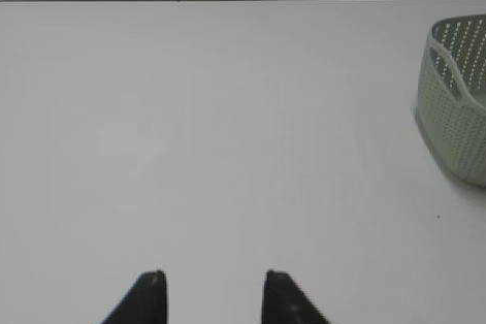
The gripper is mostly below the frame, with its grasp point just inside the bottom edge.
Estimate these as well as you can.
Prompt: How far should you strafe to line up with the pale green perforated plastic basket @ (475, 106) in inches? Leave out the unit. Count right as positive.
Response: 7.9

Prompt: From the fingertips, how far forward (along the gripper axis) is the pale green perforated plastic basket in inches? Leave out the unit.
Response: 11.0

